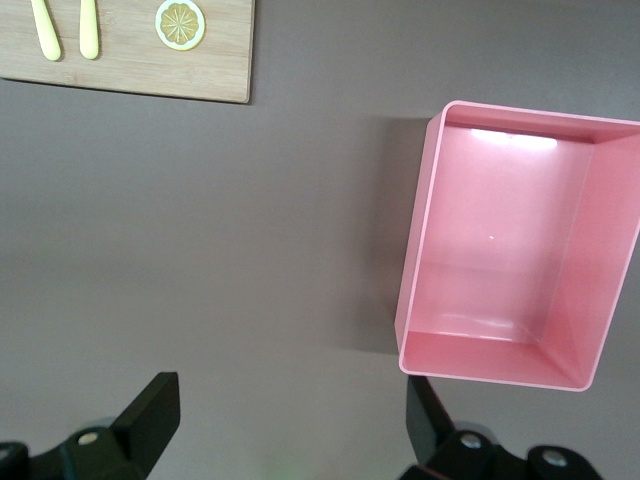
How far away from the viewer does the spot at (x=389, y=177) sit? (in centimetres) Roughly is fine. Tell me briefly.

In camera coordinates, the spot at (x=389, y=177) has a depth of 52 centimetres.

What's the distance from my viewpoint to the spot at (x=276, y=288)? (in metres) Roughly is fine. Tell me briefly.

The distance from the camera to the spot at (x=276, y=288) is 0.56 metres.

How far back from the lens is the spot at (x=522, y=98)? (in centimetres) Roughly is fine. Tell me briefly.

The distance from the camera to the spot at (x=522, y=98) is 49 centimetres.

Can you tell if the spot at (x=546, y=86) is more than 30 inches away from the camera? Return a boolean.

false

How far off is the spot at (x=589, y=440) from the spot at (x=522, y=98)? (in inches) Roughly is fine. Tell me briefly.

The distance of the spot at (x=522, y=98) from the spot at (x=589, y=440) is about 21 inches.

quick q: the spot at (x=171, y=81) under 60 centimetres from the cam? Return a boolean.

true

